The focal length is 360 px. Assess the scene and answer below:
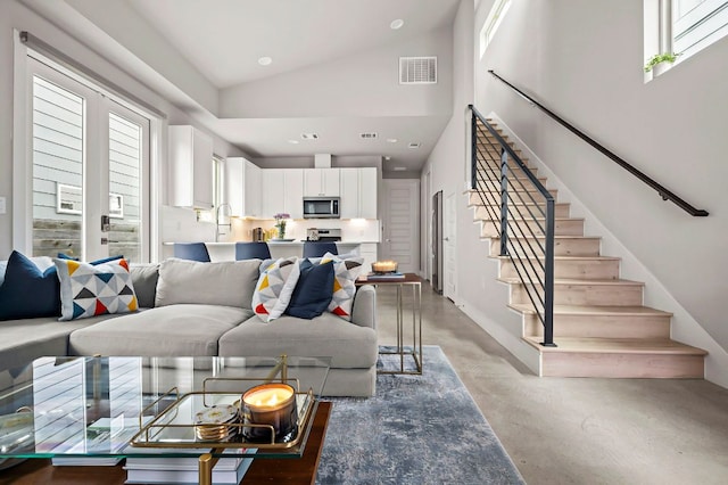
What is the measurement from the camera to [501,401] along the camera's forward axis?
6.82 ft

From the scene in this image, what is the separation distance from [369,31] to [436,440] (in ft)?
16.5

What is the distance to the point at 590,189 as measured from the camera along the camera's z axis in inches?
141

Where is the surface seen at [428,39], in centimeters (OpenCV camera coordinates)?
(96, -304, 542)

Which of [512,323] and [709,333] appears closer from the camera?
[709,333]

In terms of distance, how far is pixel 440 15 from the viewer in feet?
16.7

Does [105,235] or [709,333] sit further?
[105,235]

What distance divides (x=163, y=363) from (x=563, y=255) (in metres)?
3.43

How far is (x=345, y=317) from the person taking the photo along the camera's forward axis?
233 centimetres

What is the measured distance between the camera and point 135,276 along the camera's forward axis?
110 inches

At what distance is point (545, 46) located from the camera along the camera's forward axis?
14.1ft

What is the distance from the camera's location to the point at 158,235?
442 centimetres

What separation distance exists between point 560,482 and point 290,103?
5.34m

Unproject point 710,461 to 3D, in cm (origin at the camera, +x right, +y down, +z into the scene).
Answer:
(143, 91, 149)

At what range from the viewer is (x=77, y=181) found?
10.7 feet

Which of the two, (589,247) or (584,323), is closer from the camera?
(584,323)

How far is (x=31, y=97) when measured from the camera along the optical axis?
9.24ft

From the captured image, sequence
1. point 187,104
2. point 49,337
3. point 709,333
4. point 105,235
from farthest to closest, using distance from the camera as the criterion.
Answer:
1. point 187,104
2. point 105,235
3. point 709,333
4. point 49,337

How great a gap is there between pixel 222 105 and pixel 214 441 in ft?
17.9

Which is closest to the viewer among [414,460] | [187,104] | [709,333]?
[414,460]

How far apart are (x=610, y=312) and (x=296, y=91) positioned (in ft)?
15.7

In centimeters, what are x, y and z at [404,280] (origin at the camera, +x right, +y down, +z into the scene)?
(26, 25, 236)

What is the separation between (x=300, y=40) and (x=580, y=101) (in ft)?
11.2
